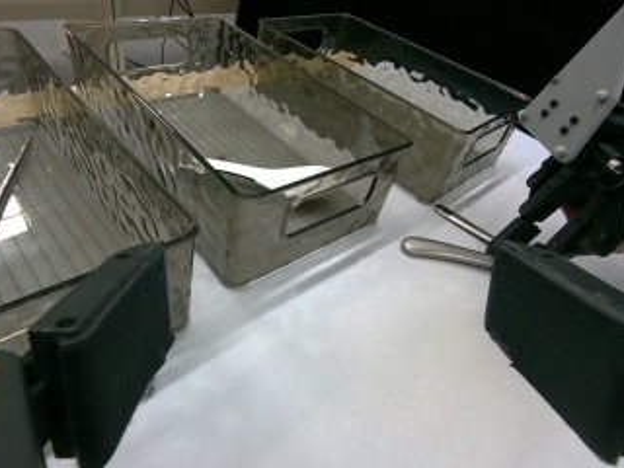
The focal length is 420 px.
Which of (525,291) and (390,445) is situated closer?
(525,291)

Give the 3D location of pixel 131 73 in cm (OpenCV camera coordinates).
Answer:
(-17.5, -15.6, 40.3)

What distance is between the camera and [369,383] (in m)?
0.24

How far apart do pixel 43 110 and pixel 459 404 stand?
36.5 cm

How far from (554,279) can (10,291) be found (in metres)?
0.27

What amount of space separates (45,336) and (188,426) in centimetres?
16.3

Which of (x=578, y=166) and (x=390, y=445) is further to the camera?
(x=578, y=166)

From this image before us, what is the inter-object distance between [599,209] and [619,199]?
0.039 feet

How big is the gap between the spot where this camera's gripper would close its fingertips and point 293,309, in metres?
0.16

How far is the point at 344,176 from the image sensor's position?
0.883 feet

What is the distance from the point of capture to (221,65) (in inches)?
17.69

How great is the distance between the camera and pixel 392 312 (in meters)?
0.29

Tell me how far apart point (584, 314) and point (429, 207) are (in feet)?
1.09

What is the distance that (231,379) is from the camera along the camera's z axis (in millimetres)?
226

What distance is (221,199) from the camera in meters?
0.23

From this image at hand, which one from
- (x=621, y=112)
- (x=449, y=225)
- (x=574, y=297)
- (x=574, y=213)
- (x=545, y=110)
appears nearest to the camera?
(x=574, y=297)

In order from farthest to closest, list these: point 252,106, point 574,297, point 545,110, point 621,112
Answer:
1. point 252,106
2. point 545,110
3. point 621,112
4. point 574,297

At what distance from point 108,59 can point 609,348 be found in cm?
42.8

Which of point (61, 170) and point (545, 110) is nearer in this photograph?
point (545, 110)

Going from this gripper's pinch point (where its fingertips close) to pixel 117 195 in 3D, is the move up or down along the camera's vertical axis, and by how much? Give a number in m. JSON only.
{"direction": "up", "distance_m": 0.032}

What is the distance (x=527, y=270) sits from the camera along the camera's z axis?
8.1cm

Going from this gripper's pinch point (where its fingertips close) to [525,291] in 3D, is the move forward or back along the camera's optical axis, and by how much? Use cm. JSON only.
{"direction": "back", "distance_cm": 3.3}

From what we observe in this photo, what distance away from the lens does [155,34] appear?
390mm

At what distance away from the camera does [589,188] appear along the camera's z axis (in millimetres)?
285

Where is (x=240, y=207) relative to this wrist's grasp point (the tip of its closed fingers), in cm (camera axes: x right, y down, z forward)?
(-4.3, -2.2, 11.0)

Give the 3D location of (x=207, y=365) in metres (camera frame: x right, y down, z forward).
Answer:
(-0.057, 0.072, 0.229)

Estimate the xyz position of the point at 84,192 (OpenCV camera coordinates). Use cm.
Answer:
(-16.6, -3.1, 30.2)
